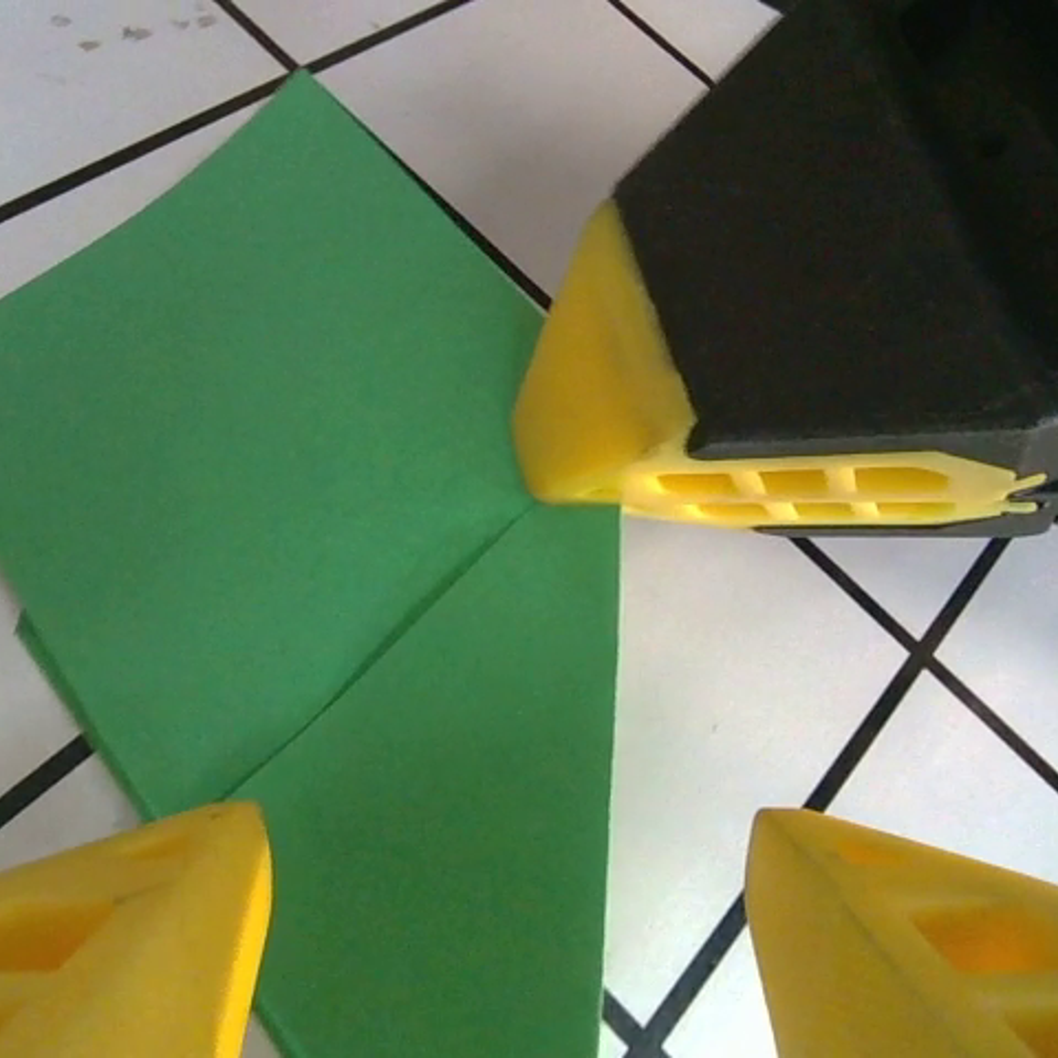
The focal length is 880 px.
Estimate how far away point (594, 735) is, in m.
0.164
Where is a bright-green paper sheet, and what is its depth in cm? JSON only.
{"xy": [221, 441], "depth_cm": 17.0}
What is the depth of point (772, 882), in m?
0.087
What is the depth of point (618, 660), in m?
0.171
